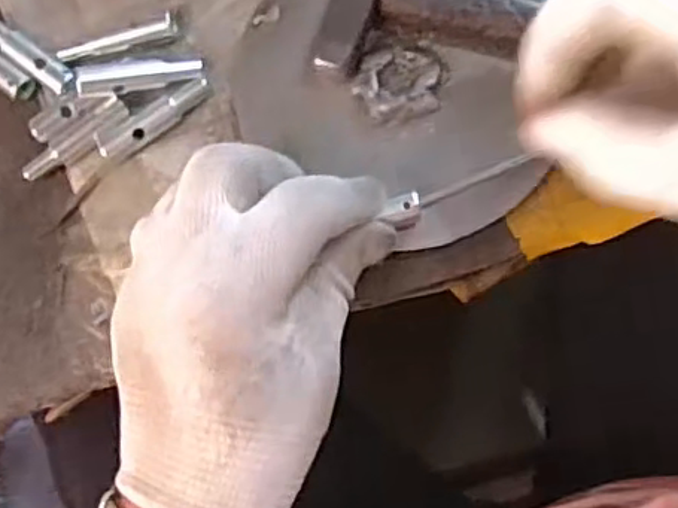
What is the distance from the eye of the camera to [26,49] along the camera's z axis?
13.49 inches

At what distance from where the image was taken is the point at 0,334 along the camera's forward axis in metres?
0.65

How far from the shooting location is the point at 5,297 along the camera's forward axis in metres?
0.65

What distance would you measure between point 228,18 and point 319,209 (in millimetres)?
135

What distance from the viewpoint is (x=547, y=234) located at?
0.32m

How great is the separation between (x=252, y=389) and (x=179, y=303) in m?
0.04

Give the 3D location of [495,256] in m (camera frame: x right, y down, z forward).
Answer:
(0.060, 0.002, 0.332)

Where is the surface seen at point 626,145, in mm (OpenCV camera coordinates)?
(78, -30, 238)

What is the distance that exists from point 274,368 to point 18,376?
1.577ft

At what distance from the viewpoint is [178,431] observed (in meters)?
0.26

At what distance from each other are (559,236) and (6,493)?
53.3cm

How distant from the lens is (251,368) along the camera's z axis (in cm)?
25.2

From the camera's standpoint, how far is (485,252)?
1.082ft

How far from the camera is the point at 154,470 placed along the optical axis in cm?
26.5

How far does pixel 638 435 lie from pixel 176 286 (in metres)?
0.43

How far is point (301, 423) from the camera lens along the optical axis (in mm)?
270

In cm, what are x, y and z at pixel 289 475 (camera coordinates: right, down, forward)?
(-1.6, 7.3, 27.0)
